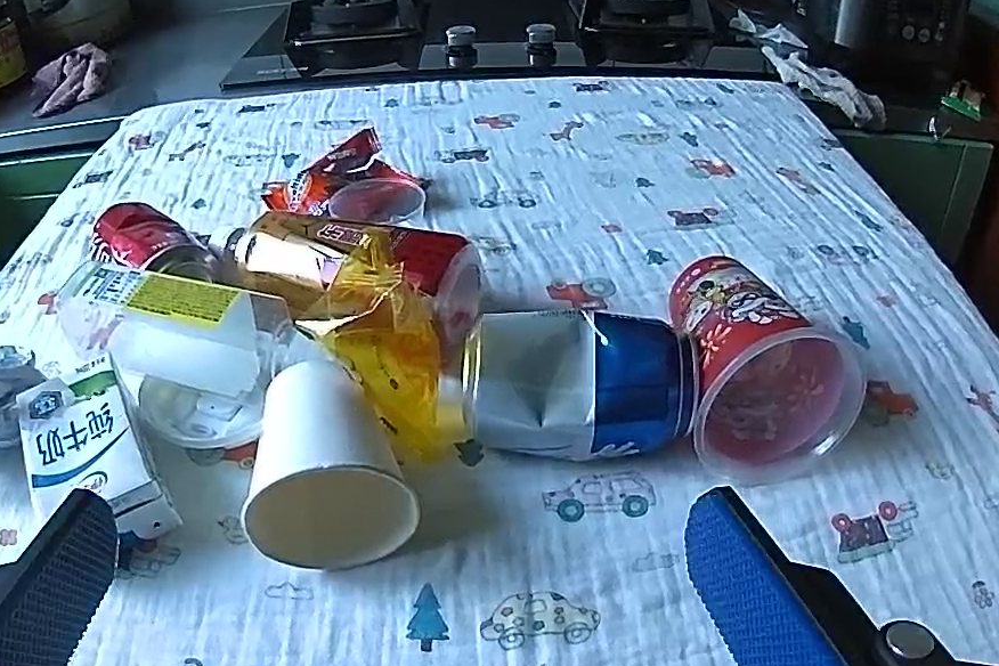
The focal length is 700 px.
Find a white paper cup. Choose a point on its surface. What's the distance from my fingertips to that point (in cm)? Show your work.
Where the fingertips would meet: pixel (400, 492), depth ≈ 12.9 cm
White paper cup: pixel (330, 476), depth ≈ 27.5 cm
Forward = object depth - fingertip depth = 27.5 - 12.9 = 14.6 cm
Right of the fingertips ≈ -2.7 cm
Down from the fingertips ≈ 3.5 cm
Distance = √(forward² + right² + down²) = √(14.6² + (-2.7)² + 3.5²) = 15.3 cm
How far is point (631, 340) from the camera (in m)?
0.319
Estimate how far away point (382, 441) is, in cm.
30.3
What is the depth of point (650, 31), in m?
0.906
